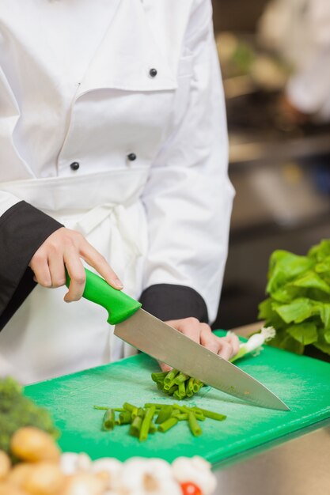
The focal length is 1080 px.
Q: closer one? the black sleeve cuff located at (173, 302) / the green onion located at (146, 424)
Reply in plain English.
A: I'd say the green onion.
Q: How far from the camera would you say the surface at (181, 216) is? Reply in plain English.
A: The surface at (181, 216) sits about 1.83 metres away.
Q: Under 0.4 metres from the camera, the potato located at (34, 445)?
A: No.
Q: How long would a straight line from the potato located at (34, 445) to the black sleeve cuff located at (173, 302) be? Reply in plain English.
A: ~0.67 metres
Q: Report the depth value at the chef knife located at (174, 346). Reply in plain English.
A: Roughly 1.55 metres.
Q: What's the distance from my viewpoint to the surface at (161, 47)? Reply in plain English.
A: It's about 1.75 metres away.
Q: does the camera sit more than 3 metres from the surface at (127, 9)
A: No.
